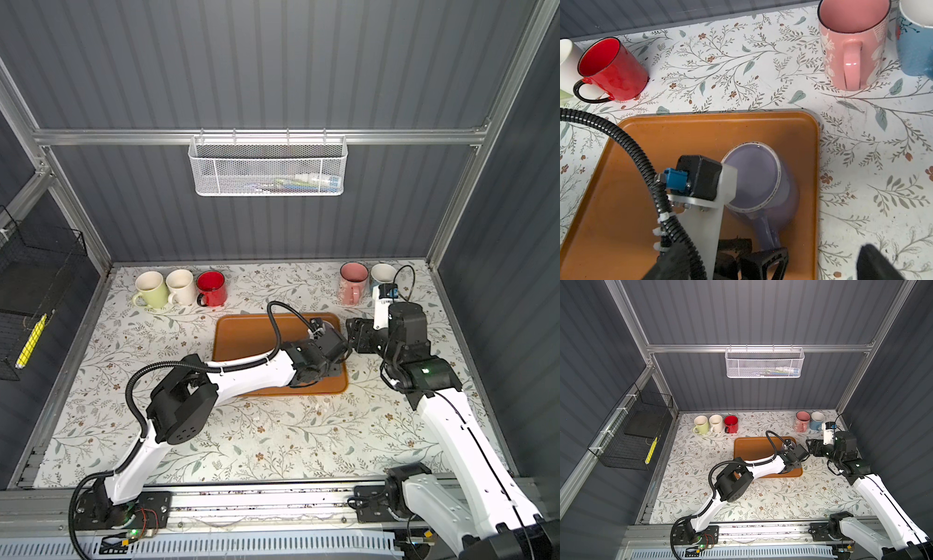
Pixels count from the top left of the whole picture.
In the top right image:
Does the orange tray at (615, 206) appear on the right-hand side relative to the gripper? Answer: No.
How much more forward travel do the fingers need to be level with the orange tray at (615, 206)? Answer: 9.1 in.
